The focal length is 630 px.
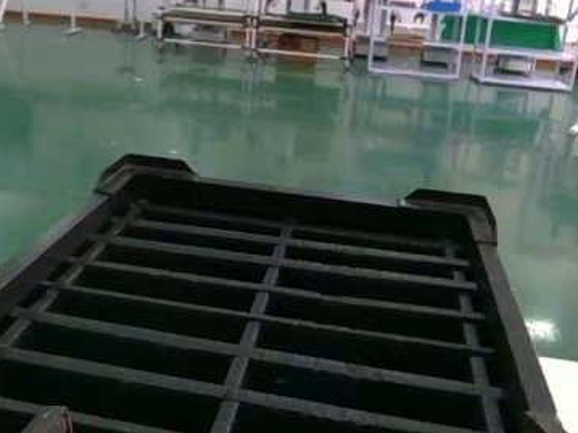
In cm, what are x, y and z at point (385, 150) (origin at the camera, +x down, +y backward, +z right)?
(-39.4, -374.6, 56.7)

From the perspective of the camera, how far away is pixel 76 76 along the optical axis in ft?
15.774

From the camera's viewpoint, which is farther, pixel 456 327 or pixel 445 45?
pixel 445 45

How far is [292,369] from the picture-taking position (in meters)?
0.380

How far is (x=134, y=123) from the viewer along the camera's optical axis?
3.840 m

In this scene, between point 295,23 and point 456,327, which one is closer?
point 456,327

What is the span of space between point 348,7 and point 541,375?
19.603 ft

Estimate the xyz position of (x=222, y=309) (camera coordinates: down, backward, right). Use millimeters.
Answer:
(61, -425, -44)

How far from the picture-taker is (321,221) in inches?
22.73

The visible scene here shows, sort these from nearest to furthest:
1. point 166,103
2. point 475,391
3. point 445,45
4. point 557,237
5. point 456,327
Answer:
point 475,391 → point 456,327 → point 557,237 → point 166,103 → point 445,45

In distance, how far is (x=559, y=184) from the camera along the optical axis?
3.539 m

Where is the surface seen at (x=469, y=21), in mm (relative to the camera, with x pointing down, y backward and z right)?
(-1811, -5796, 1673)

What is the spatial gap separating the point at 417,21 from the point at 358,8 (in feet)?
1.926

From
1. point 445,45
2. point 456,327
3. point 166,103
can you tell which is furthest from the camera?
point 445,45

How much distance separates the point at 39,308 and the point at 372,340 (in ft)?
0.707

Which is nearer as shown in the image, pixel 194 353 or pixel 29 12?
pixel 194 353

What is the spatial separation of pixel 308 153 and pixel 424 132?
102.4 cm

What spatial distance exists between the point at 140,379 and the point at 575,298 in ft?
7.712

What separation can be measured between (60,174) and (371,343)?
281.6 cm

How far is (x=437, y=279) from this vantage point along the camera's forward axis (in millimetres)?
485

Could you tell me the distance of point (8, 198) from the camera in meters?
2.662

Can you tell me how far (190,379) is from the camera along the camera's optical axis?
387mm

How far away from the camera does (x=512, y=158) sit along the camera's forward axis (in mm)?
3895
